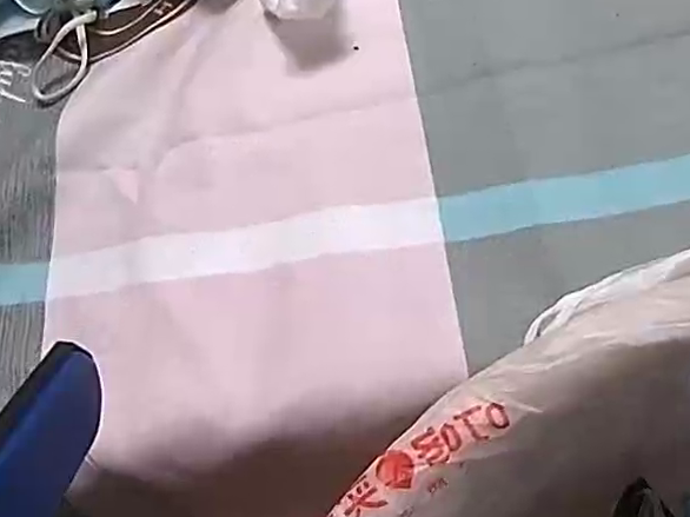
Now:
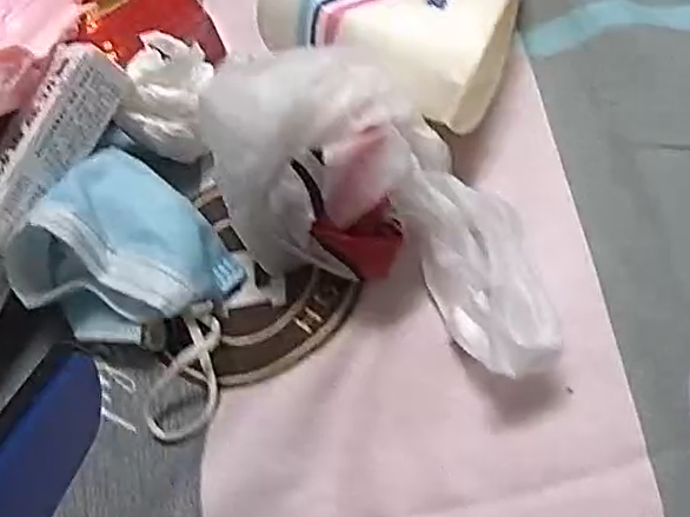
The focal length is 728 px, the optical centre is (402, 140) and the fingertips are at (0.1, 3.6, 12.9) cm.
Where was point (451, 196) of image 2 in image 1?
out of view
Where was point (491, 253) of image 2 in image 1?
out of view
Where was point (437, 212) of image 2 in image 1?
out of view
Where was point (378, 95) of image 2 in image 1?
out of view
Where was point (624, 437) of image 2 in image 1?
[397, 81]
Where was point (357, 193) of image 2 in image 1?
out of view
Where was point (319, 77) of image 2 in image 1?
out of view
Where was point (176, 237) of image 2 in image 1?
out of view
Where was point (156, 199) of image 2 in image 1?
out of view
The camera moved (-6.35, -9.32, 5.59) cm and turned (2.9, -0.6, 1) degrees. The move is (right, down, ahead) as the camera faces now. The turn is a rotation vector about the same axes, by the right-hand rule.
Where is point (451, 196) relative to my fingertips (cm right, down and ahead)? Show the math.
Same point in image 1: out of view, so can't triangulate
Depth by eye ≈ 21.5 cm
Right of the camera = (x − centre x) × depth ÷ focal length = (451 − 402) × 21.5 ÷ 728 = 1.4 cm
Down from the camera = (y − centre y) × depth ÷ focal length = (196 − 140) × 21.5 ÷ 728 = 1.7 cm
Offset = (right, down, depth) − fingertips = (1.4, 1.7, 21.5) − (0.1, 3.6, 12.9) = (1.3, -1.9, 8.6) cm
If I closed now, would that point be between the fingertips? no
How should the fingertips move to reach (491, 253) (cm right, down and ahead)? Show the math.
Same point in image 1: out of view, so can't triangulate
Depth by eye ≈ 20.5 cm
Right of the camera = (x − centre x) × depth ÷ focal length = (491 − 402) × 20.5 ÷ 728 = 2.5 cm
Down from the camera = (y − centre y) × depth ÷ focal length = (253 − 140) × 20.5 ÷ 728 = 3.2 cm
Offset = (right, down, depth) − fingertips = (2.5, 3.2, 20.5) − (0.1, 3.6, 12.9) = (2.4, -0.4, 7.6) cm
If I closed now, would that point be between the fingertips? no
